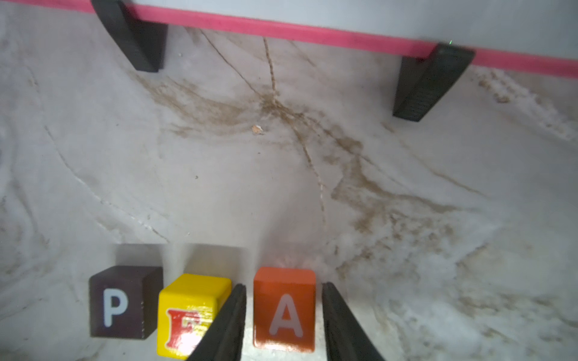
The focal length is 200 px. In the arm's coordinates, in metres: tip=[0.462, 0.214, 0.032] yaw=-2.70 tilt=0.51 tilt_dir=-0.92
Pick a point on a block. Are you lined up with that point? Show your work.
Block: at (285, 308)
Where the gripper would land: (286, 295)
Offset right in the picture ≈ 0.001 m
Offset up in the picture ≈ -0.003 m
Picture right, in the arm's axes = (cos(yaw), sin(yaw)) = (cos(-2.70), sin(-2.70)) = (-0.904, -0.427)
Picture up, in the arm's axes = (-sin(yaw), cos(yaw)) = (0.427, -0.904)
Move = offset right × picture right + offset up × picture up = 0.001 × (-0.904, -0.427) + (-0.003) × (0.427, -0.904) = (-0.002, 0.002) m
Target = tip + move = (0.462, 0.214) + (-0.002, 0.002) = (0.460, 0.216) m
Distance to move = √((-0.002)² + 0.002²) = 0.003 m
Lined up (within 0.02 m)? 0.003 < 0.02, so yes
